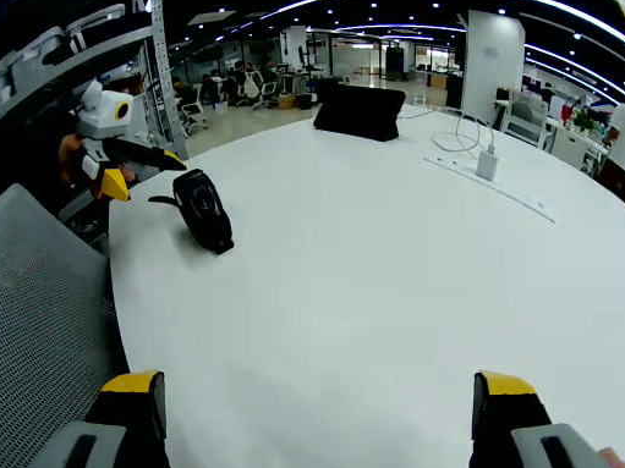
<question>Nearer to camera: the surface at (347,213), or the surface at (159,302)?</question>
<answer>the surface at (159,302)</answer>
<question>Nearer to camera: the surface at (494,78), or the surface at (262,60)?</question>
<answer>the surface at (494,78)</answer>
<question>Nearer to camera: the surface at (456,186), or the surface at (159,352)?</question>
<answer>the surface at (159,352)</answer>
